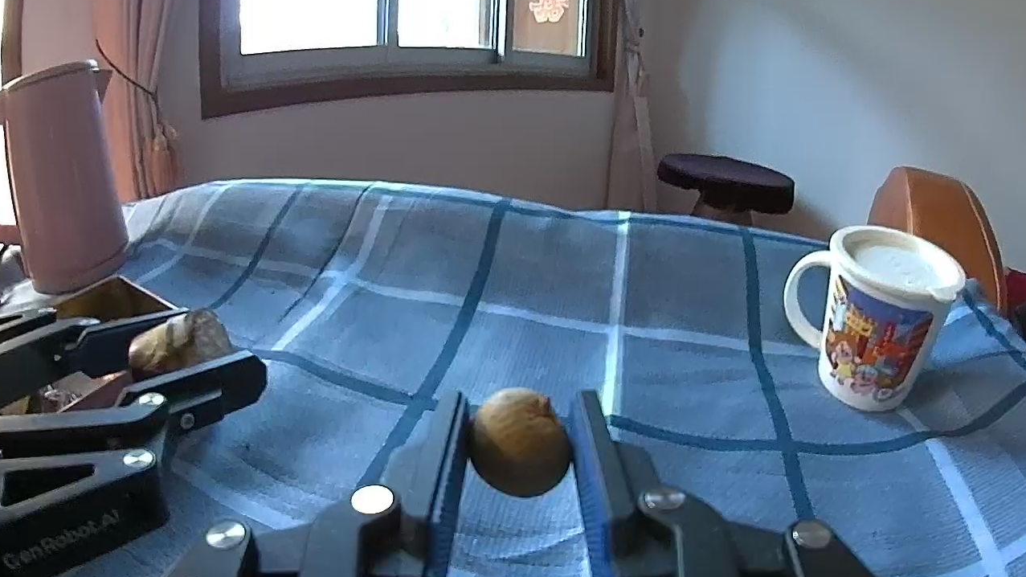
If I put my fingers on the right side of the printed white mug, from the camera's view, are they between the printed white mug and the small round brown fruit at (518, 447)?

No

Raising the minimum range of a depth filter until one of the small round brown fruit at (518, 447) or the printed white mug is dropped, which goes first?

The small round brown fruit

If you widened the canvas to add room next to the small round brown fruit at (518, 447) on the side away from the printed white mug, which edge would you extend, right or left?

Left

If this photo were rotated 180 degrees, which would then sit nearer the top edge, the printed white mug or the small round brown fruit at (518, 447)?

The small round brown fruit

